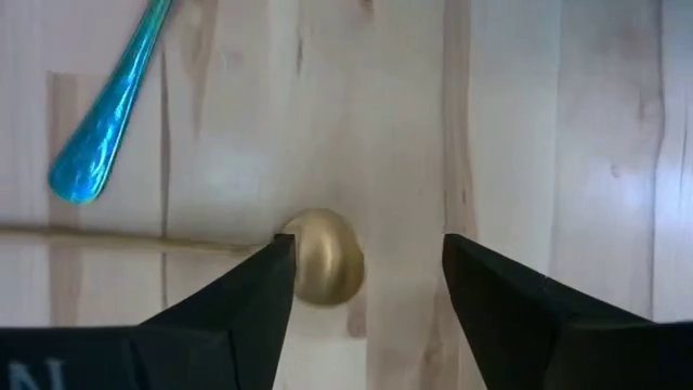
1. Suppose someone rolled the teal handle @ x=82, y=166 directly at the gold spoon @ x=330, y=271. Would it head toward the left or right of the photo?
right
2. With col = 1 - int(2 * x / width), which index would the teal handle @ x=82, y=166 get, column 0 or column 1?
column 1
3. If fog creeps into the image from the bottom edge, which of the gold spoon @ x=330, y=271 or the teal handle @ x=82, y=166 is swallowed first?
the gold spoon
